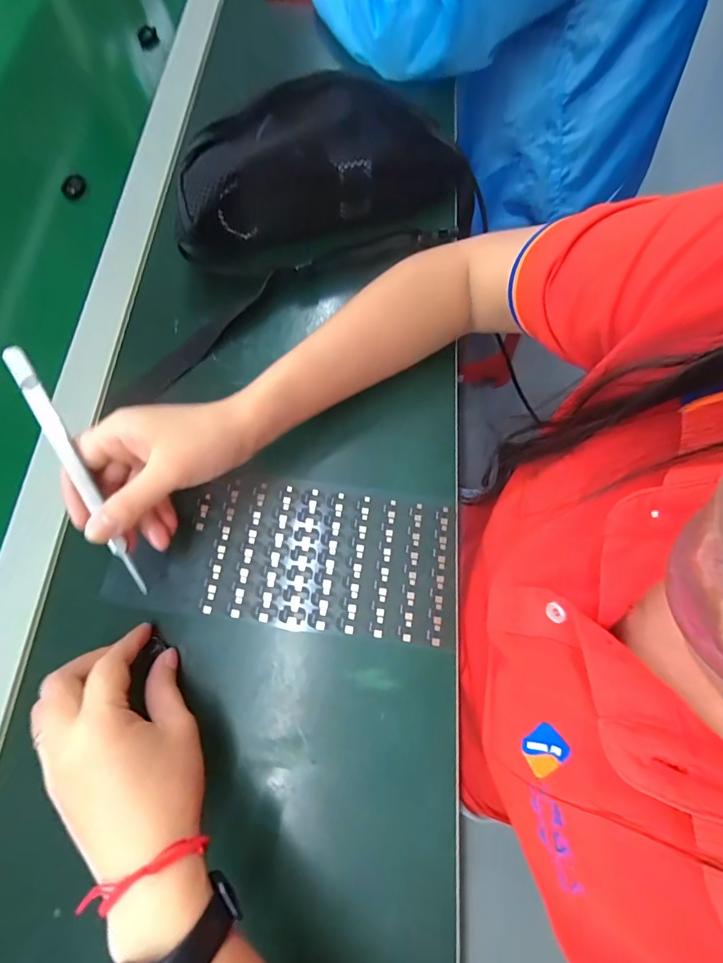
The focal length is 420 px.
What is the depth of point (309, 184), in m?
0.344
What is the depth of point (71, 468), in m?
0.250
